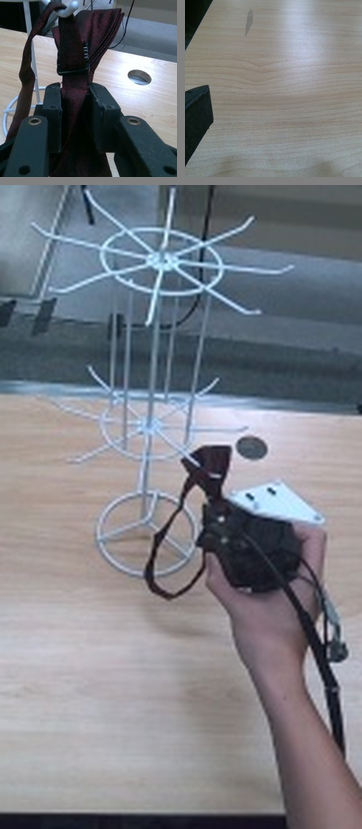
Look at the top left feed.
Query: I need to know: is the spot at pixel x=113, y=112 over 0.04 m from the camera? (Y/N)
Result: Y
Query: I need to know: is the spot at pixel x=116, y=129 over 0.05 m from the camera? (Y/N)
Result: Y
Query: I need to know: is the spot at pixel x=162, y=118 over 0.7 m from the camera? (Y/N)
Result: N
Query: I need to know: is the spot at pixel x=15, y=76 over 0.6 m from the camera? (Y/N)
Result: N
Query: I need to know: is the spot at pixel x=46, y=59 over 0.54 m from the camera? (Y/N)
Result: N
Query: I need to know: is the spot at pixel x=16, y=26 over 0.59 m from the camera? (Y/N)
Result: Y
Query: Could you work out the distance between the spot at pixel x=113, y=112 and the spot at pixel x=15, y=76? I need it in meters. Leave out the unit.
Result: 0.306
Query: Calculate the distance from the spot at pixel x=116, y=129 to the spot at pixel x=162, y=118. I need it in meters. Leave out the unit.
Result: 0.260
